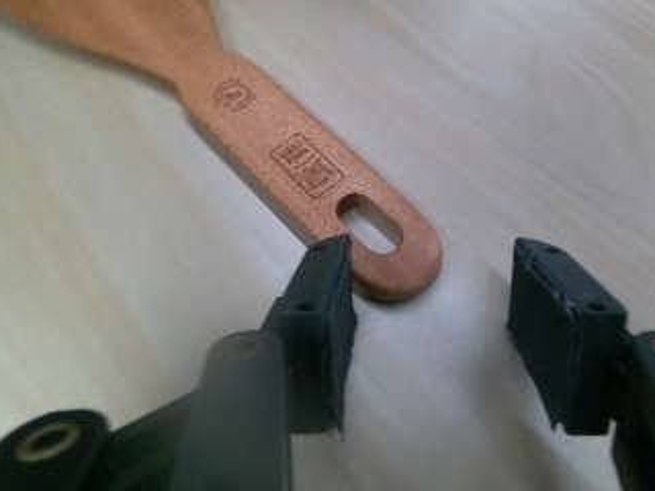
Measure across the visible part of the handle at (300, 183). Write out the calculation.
Actual size ≈ 2.8 cm
Opposite edges: (276, 210), (339, 140)
Size in pixels = sqrt((339 - 276)^2 + (210 - 140)^2) = 94 px
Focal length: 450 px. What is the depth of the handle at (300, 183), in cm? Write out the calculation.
Distance = focal length * actual size / size in pixels = 450 * 2.8 / 94 = 13.4 cm
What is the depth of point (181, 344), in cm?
10.8
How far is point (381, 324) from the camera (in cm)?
11.1
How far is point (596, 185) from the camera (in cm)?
12.8
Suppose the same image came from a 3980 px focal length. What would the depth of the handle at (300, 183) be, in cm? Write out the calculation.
Distance = focal length * actual size / size in pixels = 3980 * 2.8 / 94 = 118.6 cm
